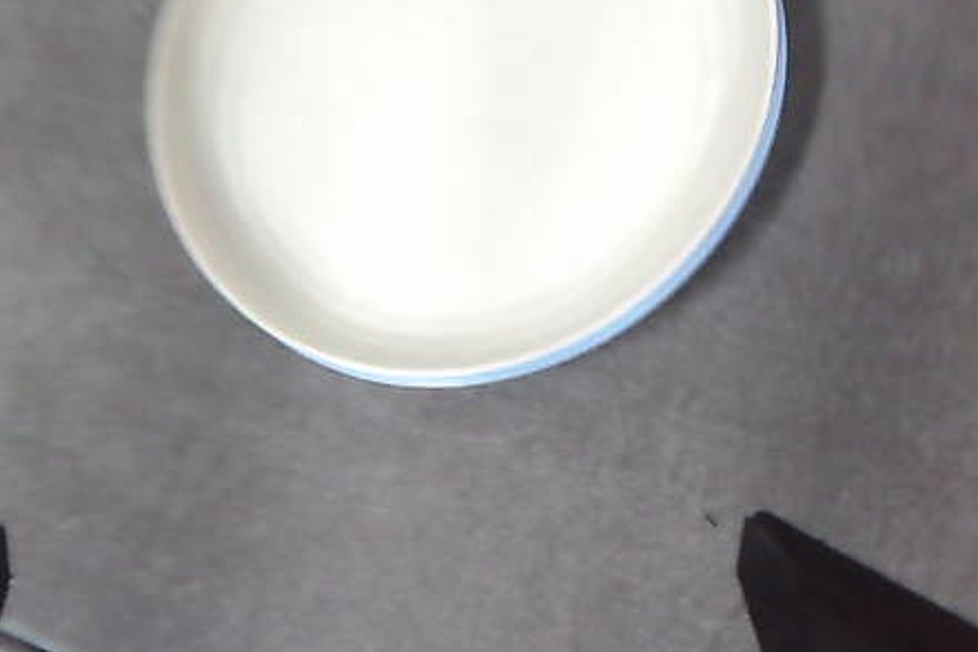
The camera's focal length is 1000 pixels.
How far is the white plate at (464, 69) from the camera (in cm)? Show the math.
Physical span ≈ 21.2 cm
Edges: (147, 83), (783, 83)
Apparent span = 783 - 147 = 636 px
Depth = focal length * physical span / apparent span = 1000 * 21.2 / 636 = 33.3 cm
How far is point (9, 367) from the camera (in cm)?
39.0
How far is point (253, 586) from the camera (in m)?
0.332
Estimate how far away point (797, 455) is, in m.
0.280
